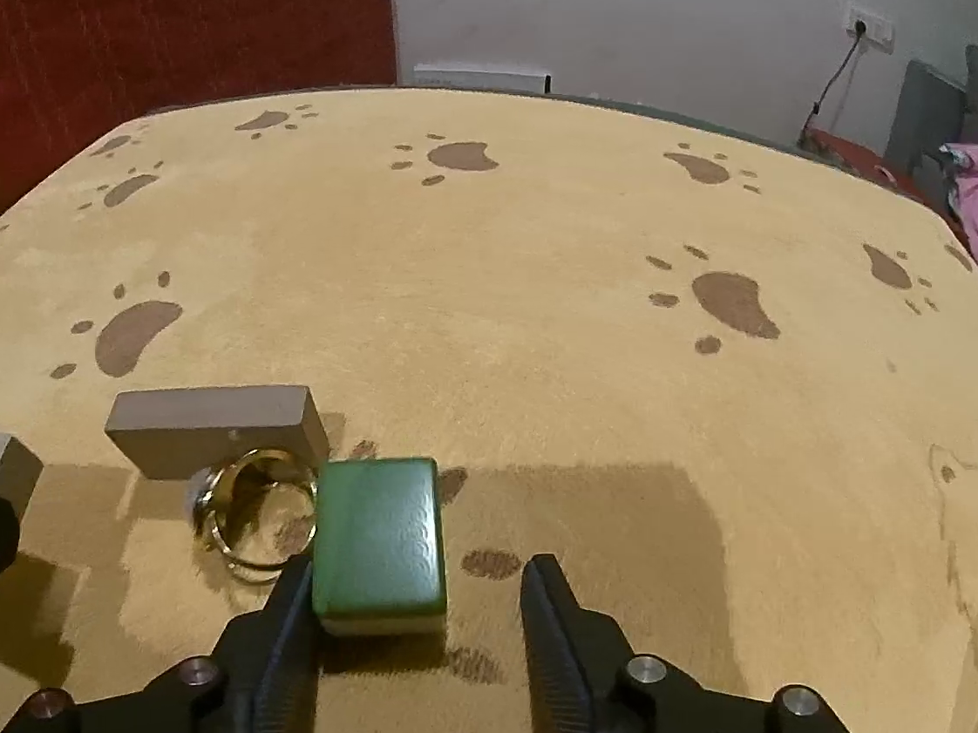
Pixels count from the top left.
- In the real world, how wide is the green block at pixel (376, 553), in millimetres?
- The green block at pixel (376, 553) has a width of 28 millimetres.
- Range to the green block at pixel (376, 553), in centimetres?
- The range from the camera to the green block at pixel (376, 553) is 11.5 centimetres.
